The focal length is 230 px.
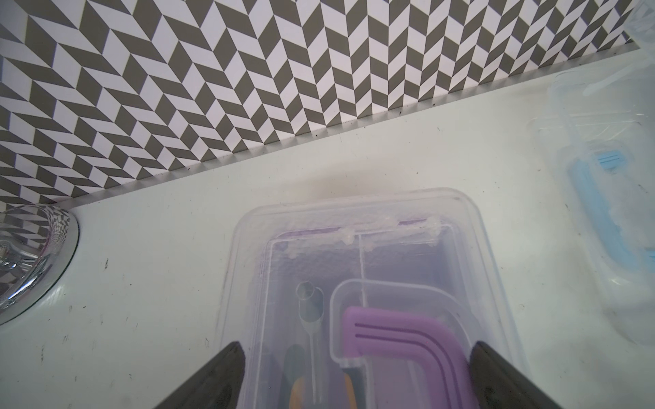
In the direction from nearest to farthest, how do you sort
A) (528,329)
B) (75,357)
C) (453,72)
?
(528,329) < (75,357) < (453,72)

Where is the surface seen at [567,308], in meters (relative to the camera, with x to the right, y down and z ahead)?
(0.208, 0.082, 0.208)

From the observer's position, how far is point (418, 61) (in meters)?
0.320

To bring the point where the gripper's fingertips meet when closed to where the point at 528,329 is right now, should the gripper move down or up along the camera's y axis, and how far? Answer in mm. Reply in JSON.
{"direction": "down", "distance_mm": 48}

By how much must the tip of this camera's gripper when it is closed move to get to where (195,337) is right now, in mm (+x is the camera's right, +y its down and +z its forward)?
(-145, 68, 135)

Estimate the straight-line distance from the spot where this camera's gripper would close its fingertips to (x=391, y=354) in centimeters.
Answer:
2.5

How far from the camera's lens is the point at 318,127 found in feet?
1.187

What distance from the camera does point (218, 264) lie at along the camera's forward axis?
265 millimetres

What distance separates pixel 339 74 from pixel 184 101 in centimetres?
20.5

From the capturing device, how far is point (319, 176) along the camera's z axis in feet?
1.043

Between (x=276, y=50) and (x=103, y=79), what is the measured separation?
0.195 metres

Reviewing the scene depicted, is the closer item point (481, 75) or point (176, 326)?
point (176, 326)

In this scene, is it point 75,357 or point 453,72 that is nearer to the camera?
point 75,357

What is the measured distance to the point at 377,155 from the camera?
32.4 centimetres

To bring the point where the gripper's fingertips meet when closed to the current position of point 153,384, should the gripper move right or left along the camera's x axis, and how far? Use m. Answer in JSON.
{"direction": "left", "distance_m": 0.175}

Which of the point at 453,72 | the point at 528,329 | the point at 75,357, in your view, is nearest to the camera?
the point at 528,329

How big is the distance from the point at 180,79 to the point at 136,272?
0.730 ft

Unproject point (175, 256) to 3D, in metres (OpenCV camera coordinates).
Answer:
(-0.198, 0.050, 0.277)

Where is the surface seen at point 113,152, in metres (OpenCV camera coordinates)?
(-0.321, -0.079, 0.324)

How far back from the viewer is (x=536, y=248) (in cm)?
23.4

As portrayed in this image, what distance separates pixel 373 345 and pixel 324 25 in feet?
1.003

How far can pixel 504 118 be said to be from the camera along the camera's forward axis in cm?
32.7

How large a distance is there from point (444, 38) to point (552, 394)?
37.5 cm

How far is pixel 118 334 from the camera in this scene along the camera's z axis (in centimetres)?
24.0

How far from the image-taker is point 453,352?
0.294 ft

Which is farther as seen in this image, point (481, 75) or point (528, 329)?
point (481, 75)

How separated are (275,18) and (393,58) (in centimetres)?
15.6
